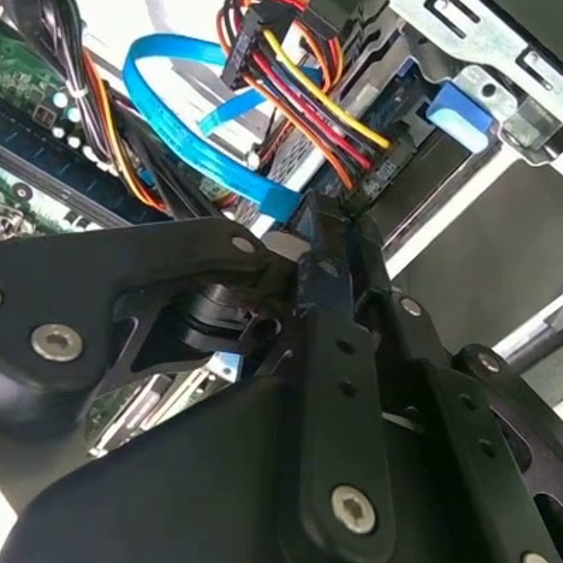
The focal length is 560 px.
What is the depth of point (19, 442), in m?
0.068
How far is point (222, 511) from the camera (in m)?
0.063
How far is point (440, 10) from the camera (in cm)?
11.8
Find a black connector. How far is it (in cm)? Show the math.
Pixel: (269, 16)
Opposite edges: (233, 90), (276, 4)
Apparent size = sqrt((276 - 233)**2 + (90 - 4)**2) = 96 px
Actual size ~ 2.5 cm
Distance = focal length * actual size / apparent size = 560 * 2.5 / 96 = 14.6 cm
